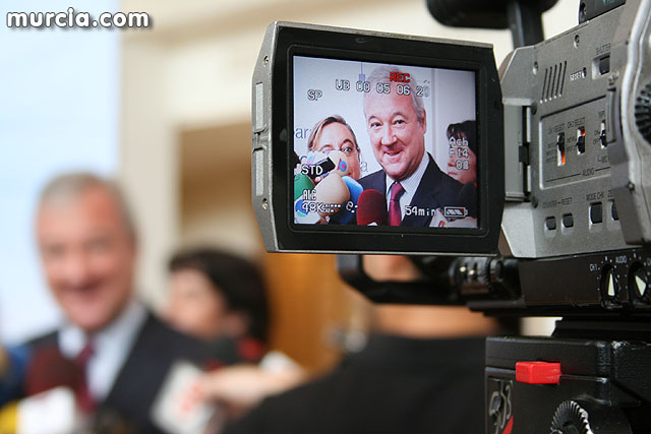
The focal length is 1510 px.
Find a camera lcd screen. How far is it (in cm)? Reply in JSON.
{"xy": [382, 144], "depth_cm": 47.2}
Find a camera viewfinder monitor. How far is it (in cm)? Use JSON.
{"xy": [376, 142], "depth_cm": 47.1}
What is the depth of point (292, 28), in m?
0.457
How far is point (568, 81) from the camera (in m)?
0.478
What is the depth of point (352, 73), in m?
0.466
